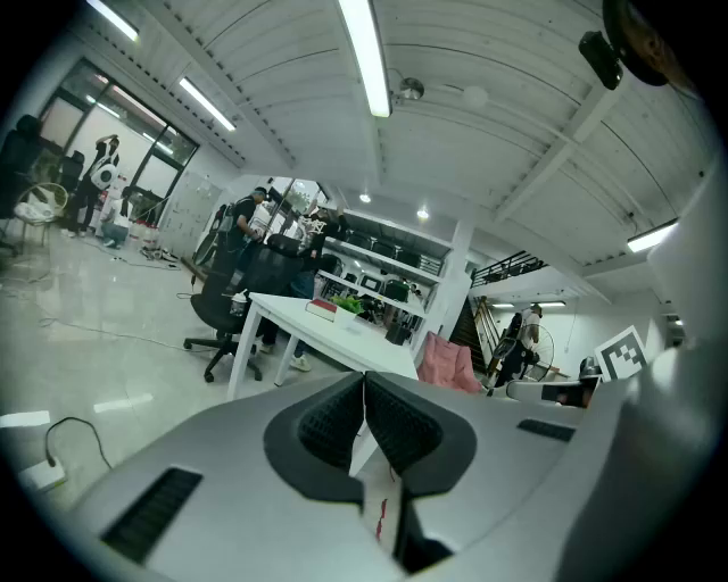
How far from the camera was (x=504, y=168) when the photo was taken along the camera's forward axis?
1489 mm

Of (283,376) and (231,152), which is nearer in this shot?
(283,376)

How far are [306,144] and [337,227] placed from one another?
2124 mm

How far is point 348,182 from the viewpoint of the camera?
2996 millimetres

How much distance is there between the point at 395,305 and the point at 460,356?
3.792 feet

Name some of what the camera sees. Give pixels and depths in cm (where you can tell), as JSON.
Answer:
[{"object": "white table", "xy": [341, 337]}, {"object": "potted plant", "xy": [348, 304], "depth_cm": 87.3}, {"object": "red book", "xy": [321, 304]}]

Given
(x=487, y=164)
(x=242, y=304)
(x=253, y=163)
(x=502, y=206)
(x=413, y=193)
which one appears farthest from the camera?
(x=253, y=163)

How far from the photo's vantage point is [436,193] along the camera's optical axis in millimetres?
2554

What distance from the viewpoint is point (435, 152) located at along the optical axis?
1.825 metres

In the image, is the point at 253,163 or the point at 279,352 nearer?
the point at 279,352

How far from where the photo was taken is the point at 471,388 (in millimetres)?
1541

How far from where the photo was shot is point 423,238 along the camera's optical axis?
6.493 feet

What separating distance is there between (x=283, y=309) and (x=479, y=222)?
3.036 metres

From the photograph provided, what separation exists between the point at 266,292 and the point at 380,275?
130.3cm

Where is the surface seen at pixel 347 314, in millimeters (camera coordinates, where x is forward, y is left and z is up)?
(874, 80, -141)

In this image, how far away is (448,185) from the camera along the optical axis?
7.480 ft

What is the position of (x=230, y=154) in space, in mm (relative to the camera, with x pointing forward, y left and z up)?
(3054, 3362, 3379)

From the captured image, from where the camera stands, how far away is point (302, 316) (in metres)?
0.786
